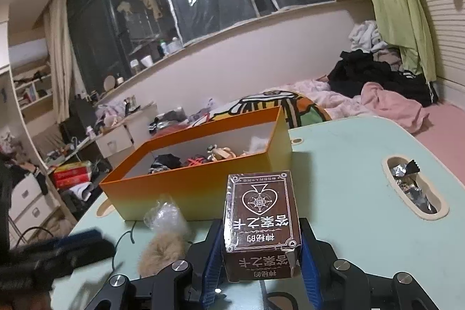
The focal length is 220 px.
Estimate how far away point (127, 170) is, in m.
0.297
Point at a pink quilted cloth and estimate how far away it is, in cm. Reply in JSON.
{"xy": [388, 104], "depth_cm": 62.3}
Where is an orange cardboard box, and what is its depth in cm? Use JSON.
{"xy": [198, 189], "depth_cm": 19.4}
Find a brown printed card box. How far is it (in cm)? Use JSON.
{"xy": [262, 228], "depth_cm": 10.2}
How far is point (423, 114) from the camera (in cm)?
55.8
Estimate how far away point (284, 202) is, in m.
0.113
